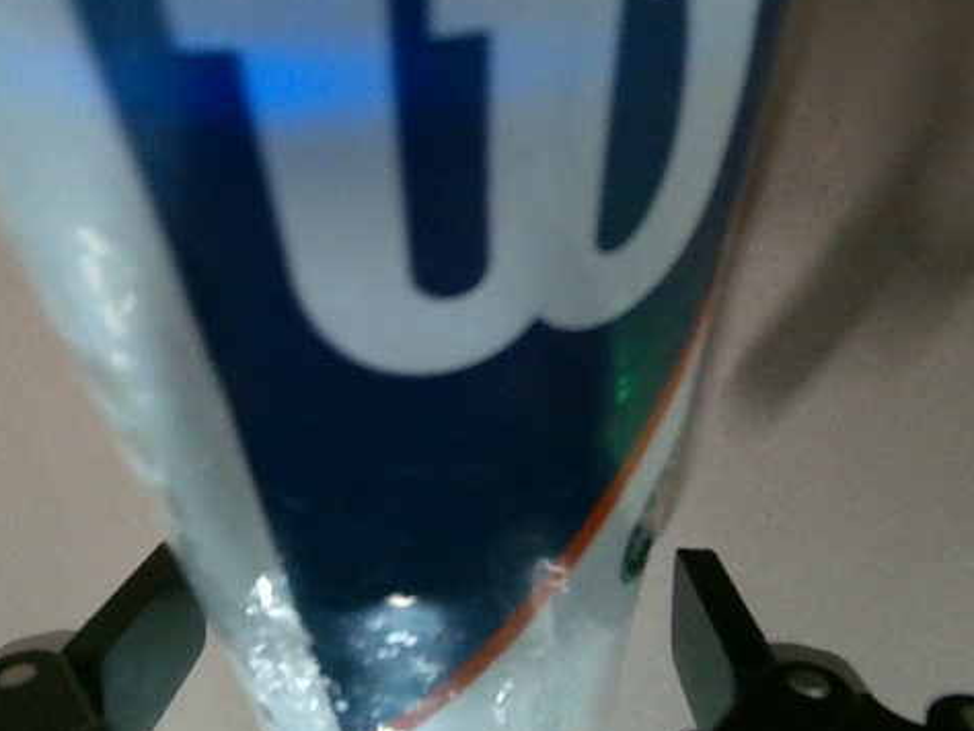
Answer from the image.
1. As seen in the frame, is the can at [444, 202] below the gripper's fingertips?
No.
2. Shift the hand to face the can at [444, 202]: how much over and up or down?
0.004 m to the right, then 0.079 m up.
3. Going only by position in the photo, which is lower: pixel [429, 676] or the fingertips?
Pixel [429, 676].
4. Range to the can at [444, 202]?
About 0.120 m.
